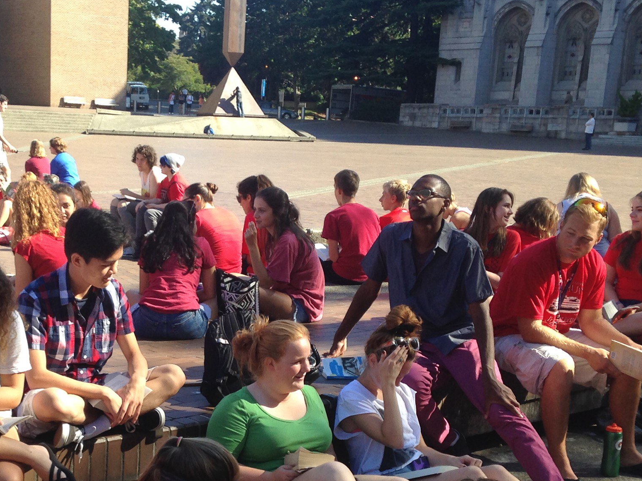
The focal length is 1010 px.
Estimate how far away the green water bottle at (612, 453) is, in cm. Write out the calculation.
Opposite edges: (615, 422), (610, 477)
Actual span ≈ 35.3 cm
Span in pixels = √((615 - 610)² + (477 - 422)²) = 55 px
Distance = focal length · actual span / span in pixels = 1010 · 35.3 / 55 = 648.2 cm
